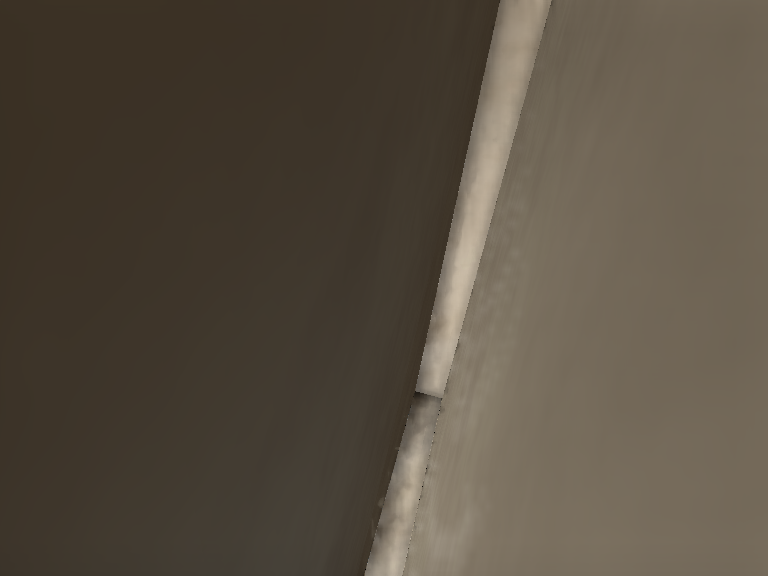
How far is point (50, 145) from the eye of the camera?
0.08 metres

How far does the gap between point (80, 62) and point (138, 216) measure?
32 mm

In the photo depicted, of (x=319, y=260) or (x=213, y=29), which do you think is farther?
(x=319, y=260)

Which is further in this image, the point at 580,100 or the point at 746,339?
the point at 580,100

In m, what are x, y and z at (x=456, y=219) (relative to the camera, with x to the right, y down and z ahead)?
(0.232, -0.220, 1.708)

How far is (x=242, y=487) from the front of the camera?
0.721 feet

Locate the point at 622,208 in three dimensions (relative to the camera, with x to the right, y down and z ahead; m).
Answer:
(0.093, -0.031, 0.207)

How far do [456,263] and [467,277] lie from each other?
0.07 metres

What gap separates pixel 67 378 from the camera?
9.9 cm

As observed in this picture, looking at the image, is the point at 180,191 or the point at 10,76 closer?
the point at 10,76

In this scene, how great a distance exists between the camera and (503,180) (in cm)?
148.5

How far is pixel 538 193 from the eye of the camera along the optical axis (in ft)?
1.70

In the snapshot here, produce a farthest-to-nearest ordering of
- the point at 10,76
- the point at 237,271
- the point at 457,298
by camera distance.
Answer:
the point at 457,298, the point at 237,271, the point at 10,76

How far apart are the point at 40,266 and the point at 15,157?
0.02 meters

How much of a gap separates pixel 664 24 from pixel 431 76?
275 mm

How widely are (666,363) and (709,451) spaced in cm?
3.3

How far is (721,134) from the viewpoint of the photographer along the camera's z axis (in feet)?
0.44

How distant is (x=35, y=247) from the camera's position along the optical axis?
0.08 meters

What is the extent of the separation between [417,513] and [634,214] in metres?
1.75

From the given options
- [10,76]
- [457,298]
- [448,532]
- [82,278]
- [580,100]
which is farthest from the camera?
[457,298]

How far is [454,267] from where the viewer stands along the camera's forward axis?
1.83 meters

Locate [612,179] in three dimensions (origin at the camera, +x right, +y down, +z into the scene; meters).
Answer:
(0.101, -0.048, 0.235)

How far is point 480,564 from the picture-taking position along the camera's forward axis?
1.072ft
